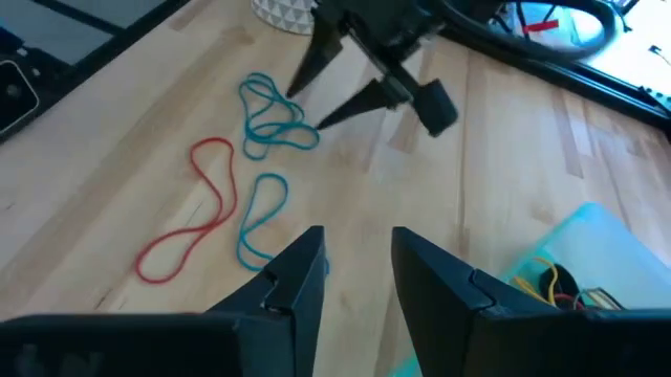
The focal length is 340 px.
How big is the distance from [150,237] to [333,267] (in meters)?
0.137

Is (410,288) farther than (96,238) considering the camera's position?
No

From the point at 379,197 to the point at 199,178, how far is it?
0.159 metres

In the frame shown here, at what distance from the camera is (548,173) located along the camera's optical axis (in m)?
0.409

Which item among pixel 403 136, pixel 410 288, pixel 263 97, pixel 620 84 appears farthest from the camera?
pixel 620 84

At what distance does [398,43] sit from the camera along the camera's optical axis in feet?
0.882

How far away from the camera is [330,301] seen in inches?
10.00

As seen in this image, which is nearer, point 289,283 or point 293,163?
point 289,283

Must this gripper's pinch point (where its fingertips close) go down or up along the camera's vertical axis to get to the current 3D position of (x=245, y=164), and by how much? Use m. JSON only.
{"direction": "up", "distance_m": 0.037}

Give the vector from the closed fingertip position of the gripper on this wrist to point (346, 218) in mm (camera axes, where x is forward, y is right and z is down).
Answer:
(189, 1, 9)

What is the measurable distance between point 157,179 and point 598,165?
1.699ft

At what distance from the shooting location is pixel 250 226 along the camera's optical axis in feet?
0.886

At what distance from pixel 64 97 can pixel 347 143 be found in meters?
0.255

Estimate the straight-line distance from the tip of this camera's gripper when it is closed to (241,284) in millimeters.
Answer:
163

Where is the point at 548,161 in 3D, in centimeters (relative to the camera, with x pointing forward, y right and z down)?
(42.3, 26.8, -3.0)

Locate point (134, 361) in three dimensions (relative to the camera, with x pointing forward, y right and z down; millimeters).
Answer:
(34, -20, 18)

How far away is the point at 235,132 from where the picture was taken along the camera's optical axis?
320 millimetres

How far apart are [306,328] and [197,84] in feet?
1.087

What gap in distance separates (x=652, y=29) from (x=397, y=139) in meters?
4.308

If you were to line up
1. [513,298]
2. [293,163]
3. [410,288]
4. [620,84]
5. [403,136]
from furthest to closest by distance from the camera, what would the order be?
[620,84]
[403,136]
[293,163]
[410,288]
[513,298]

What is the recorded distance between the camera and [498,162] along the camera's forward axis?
0.396 m

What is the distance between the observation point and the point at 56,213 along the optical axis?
0.779 feet

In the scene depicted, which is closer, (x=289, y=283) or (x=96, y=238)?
(x=289, y=283)

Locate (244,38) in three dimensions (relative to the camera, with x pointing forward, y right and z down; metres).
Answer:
(0.403, -0.105, -0.175)

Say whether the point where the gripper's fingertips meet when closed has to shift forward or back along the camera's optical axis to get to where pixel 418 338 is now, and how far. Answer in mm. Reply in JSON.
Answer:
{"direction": "back", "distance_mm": 23}

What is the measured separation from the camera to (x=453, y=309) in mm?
68

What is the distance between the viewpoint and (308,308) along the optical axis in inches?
2.70
